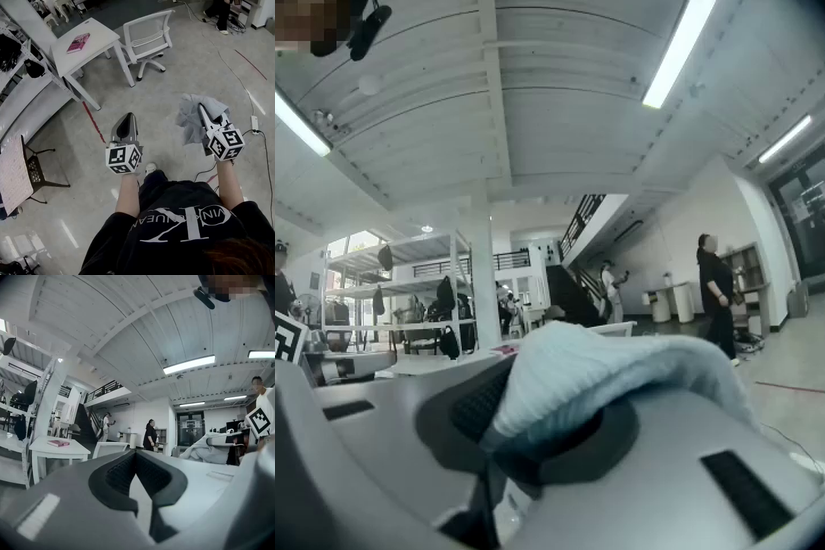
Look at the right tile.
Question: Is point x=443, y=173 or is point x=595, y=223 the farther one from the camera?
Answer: point x=595, y=223

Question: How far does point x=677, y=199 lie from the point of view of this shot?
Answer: 9.7ft

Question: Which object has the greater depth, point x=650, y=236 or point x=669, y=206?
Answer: point x=650, y=236

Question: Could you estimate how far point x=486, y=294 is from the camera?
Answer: 5.9ft

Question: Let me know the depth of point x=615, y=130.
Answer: 5.4ft

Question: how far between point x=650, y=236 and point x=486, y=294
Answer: 13.2ft

